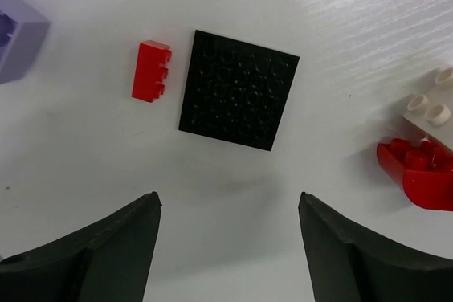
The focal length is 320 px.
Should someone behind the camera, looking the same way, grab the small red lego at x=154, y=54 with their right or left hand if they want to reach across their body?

right

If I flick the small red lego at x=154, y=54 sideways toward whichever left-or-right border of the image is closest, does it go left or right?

left

